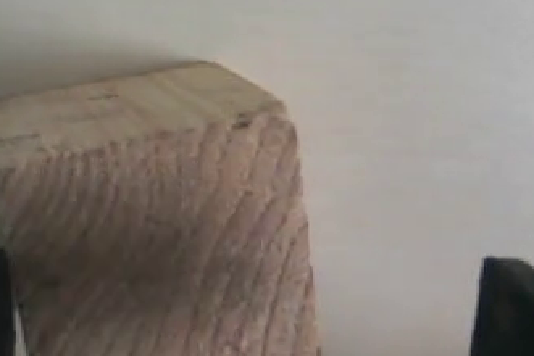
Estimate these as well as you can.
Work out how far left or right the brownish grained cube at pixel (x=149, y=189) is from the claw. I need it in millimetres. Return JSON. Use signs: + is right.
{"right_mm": -17}

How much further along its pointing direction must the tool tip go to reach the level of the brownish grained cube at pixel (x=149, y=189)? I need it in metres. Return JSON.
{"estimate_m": 0.011}

